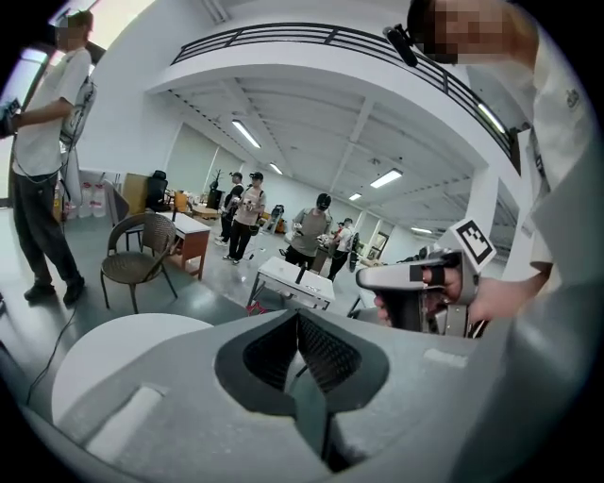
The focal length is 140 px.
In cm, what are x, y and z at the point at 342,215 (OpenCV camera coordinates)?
(157.2, -86.2, 507.6)

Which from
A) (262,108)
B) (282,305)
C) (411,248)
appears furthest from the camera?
(411,248)

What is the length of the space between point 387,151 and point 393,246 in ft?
12.448

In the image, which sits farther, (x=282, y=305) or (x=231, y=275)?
(x=231, y=275)

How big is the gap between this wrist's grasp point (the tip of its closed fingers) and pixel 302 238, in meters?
1.769

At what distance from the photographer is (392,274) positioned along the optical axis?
14.3cm

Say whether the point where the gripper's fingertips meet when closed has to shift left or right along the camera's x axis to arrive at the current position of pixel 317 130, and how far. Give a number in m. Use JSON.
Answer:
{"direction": "right", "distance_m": 0.319}

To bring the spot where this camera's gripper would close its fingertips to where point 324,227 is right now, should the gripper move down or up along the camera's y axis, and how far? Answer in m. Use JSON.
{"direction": "up", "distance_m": 0.197}

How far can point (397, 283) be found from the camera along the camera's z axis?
0.136 m

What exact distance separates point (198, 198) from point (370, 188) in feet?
18.154

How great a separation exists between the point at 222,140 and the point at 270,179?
2.217 metres

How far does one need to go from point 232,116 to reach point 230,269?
3362mm

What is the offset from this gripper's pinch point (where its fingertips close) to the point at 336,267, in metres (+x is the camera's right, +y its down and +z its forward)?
(0.831, 0.594, 3.020)

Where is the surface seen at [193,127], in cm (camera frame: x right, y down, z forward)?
(-277.8, -294.0, 266.4)

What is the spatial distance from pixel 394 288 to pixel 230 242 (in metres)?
2.807

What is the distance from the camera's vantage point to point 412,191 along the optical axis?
276.2 cm

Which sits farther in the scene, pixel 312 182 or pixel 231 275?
pixel 312 182

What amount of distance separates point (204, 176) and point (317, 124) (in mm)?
3995

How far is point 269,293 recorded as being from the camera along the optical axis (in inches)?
57.76

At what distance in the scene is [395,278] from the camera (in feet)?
0.456

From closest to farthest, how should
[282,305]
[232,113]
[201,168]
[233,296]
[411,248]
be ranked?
[282,305]
[233,296]
[232,113]
[201,168]
[411,248]

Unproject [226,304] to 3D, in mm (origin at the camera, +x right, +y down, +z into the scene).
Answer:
(-714, 639, 1231)

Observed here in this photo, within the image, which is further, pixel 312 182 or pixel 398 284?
pixel 312 182

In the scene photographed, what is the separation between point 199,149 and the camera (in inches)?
130.26

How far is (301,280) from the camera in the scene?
1267mm

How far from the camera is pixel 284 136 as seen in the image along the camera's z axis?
2906mm

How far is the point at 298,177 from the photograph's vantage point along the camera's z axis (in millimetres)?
5060
